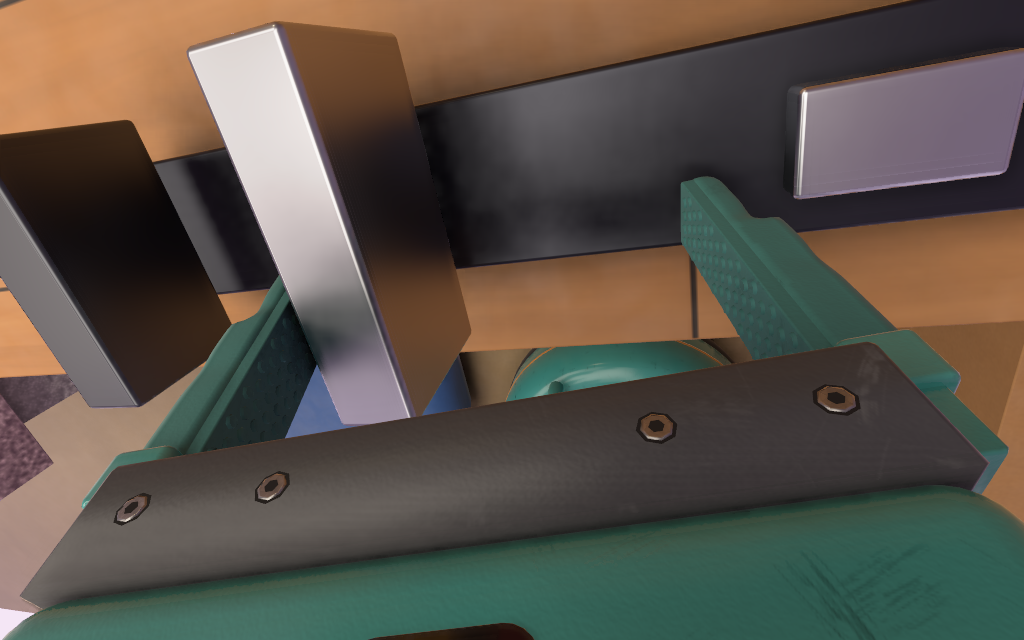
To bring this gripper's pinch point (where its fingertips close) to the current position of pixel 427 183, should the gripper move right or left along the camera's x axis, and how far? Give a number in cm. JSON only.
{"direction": "left", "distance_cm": 2.2}

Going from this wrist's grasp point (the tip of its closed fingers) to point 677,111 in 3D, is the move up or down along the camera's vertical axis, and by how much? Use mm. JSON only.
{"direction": "up", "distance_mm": 42}

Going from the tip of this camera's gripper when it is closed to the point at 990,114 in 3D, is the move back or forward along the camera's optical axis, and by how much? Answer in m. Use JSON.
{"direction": "back", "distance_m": 0.030}

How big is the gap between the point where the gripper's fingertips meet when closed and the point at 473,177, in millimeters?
36

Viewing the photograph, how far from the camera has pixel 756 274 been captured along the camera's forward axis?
3.90 inches

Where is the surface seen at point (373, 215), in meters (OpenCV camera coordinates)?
(-0.035, -0.026, 0.123)

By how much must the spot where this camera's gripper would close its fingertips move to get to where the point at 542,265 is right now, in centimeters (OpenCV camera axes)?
(1.7, -0.1, 5.4)

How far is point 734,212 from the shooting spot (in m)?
0.119

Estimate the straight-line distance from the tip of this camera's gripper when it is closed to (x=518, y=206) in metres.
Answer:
0.030

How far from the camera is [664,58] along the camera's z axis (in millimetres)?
143

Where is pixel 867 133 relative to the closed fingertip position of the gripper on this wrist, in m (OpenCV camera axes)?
(0.098, -0.027, -0.022)

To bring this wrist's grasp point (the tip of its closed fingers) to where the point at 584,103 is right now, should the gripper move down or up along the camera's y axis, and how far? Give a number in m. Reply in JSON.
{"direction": "up", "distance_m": 0.046}

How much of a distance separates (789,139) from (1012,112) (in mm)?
48

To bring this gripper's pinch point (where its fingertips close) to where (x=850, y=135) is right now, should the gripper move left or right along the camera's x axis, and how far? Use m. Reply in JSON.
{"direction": "right", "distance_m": 0.094}

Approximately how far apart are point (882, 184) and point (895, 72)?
28 mm

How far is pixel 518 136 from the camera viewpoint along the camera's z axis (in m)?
0.162

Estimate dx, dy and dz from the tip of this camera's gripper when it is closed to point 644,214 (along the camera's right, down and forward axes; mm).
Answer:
(49, -14, 14)

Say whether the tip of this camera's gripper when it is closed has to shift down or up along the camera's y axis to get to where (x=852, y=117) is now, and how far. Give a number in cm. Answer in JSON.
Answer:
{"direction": "up", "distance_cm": 3.1}

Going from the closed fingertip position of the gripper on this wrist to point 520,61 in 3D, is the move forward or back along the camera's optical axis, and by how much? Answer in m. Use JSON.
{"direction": "forward", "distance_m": 0.021}
